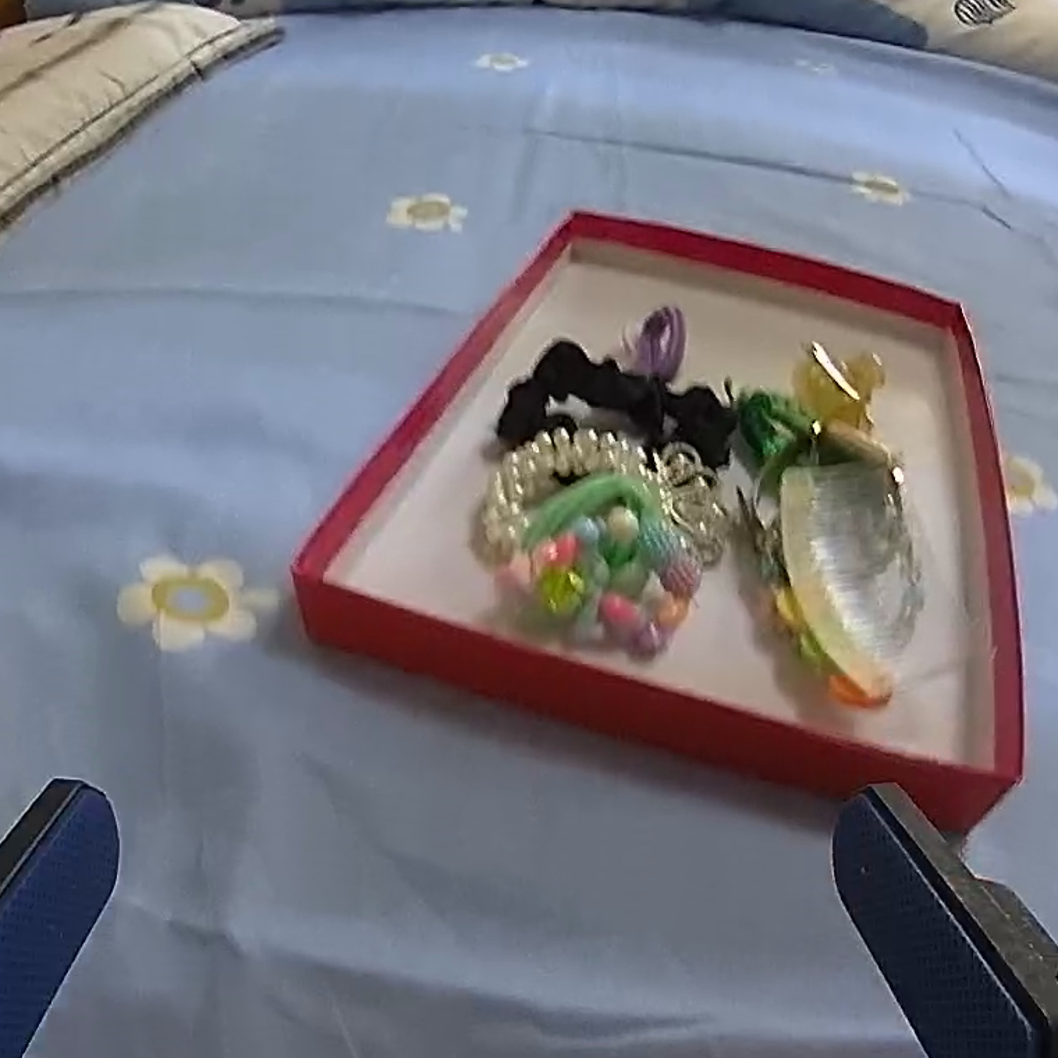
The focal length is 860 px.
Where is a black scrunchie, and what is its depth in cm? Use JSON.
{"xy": [696, 416], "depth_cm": 31.2}
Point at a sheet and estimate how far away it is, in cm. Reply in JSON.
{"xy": [457, 1026], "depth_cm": 17.3}
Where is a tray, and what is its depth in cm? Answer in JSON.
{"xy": [742, 316], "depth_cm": 40.1}
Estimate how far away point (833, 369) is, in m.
0.329
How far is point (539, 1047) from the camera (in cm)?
17.0
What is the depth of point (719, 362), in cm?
37.2
